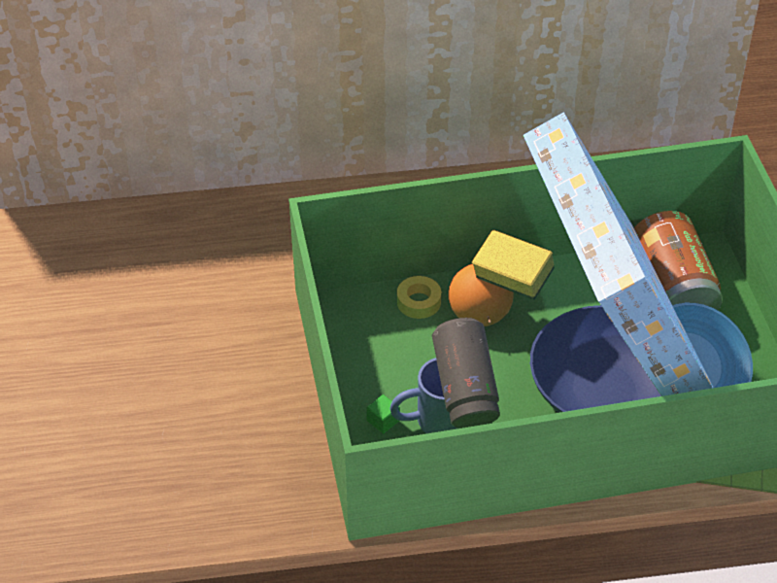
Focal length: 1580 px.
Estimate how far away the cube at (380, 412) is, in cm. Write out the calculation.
Actual size ≈ 3.8 cm
Endpoints: (372, 402), (392, 426)
Size in the image = √((392 − 372)² + (426 − 402)²) = 31 px
Distance = focal length × actual size ÷ size in the image = 1580 × 3.8 ÷ 31 = 193.7 cm
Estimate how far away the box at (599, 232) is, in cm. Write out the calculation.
Actual size ≈ 35.4 cm
Endpoints: (545, 123), (680, 393)
Size in the image = √((680 − 545)² + (393 − 123)²) = 302 px
Distance = focal length × actual size ÷ size in the image = 1580 × 35.4 ÷ 302 = 185.2 cm
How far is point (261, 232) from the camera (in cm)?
216.3
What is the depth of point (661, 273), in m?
2.003
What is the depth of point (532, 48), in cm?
219.5
